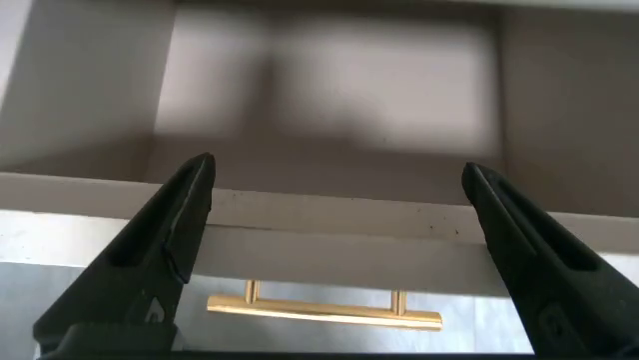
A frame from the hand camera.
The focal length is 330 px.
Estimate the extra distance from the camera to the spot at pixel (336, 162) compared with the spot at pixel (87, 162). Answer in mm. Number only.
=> 79
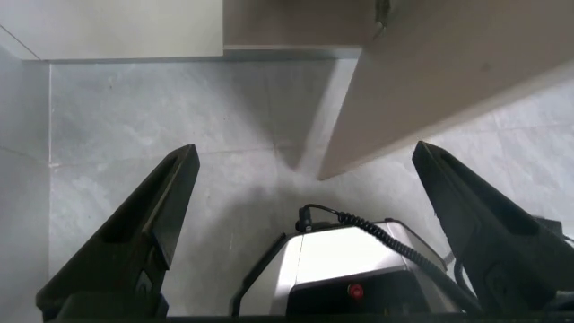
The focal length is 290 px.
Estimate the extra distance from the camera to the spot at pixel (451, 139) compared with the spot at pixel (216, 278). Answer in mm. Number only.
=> 202
